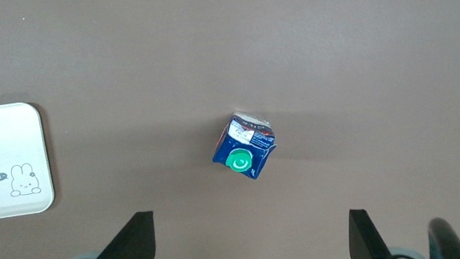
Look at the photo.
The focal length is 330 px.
How much does the wrist need to advance for the fingertips to be even with the milk near (244, 148)?
=> 28.6 cm.
Is the milk near (244, 148) on the left or right of the gripper as seen in the photo?
=> Looks like left.
